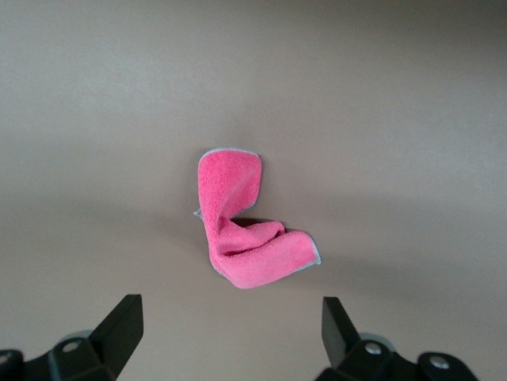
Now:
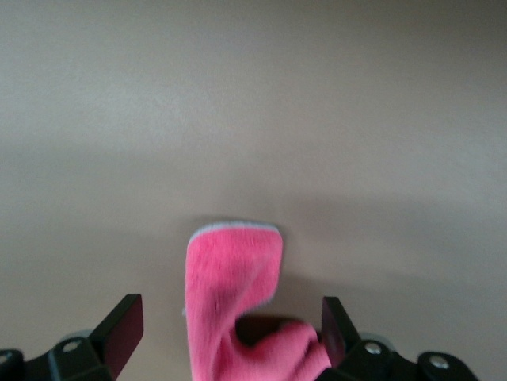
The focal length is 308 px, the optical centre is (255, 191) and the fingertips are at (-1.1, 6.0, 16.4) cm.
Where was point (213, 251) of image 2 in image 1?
[216, 163]
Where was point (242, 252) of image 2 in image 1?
[235, 164]
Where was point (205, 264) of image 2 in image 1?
[211, 171]
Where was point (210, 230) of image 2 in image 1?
[214, 151]
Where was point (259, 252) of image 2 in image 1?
[246, 165]
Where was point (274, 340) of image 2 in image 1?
[255, 225]
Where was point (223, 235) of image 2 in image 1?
[222, 154]
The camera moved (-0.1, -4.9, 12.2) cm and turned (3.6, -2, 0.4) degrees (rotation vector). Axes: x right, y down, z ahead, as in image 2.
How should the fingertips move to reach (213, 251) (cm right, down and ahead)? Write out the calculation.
Match in image 1: (216, 163)
Lens distortion: small
Corrected for the turn = (216, 163) rotated by (-3.6, 2, -0.4) degrees = (227, 183)
Disparity in y = 183 − 251 = -68 px
Pixels from centre = 183 − 191 = -8 px
Depth = (focal length × move down − pixels from centre × move ahead) / disparity = (308 × (-4.9) − (-8) × 12.2) / (-68) = (-1509.2 − (-97.6)) / (-68) = -1411.6 / (-68) = 20.8 cm
Right of the camera = (x − centre x) × depth / focal length = (213 − 255) × 20.8 / 308 = -2.8 cm
Down from the camera = (y − centre y) × depth / focal length = (251 − 191) × 20.8 / 308 = 4.1 cm
Offset = (right, down, depth) − fingertips = (-2.8, 4.1, 20.8) − (-1.1, 6.0, 16.4) = (-1.7, -1.9, 4.4) cm
Between the fingers? no
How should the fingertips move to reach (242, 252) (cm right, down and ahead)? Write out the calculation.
Match in image 1: (235, 164)
Lens distortion: small
Corrected for the turn = (235, 164) rotated by (-3.6, 2, -0.4) degrees = (246, 184)
Disparity in y = 184 − 252 = -68 px
Pixels from centre = 184 − 191 = -7 px
Depth = (focal length × move down − pixels from centre × move ahead) / disparity = (308 × (-4.9) − (-7) × 12.2) / (-68) = (-1509.2 − (-85.4)) / (-68) = -1423.8 / (-68) = 20.9 cm
Right of the camera = (x − centre x) × depth / focal length = (242 − 255) × 20.9 / 308 = -0.9 cm
Down from the camera = (y − centre y) × depth / focal length = (252 − 191) × 20.9 / 308 = 4.1 cm
Offset = (right, down, depth) − fingertips = (-0.9, 4.1, 20.9) − (-1.1, 6.0, 16.4) = (0.2, -1.9, 4.5) cm
Between the fingers? no
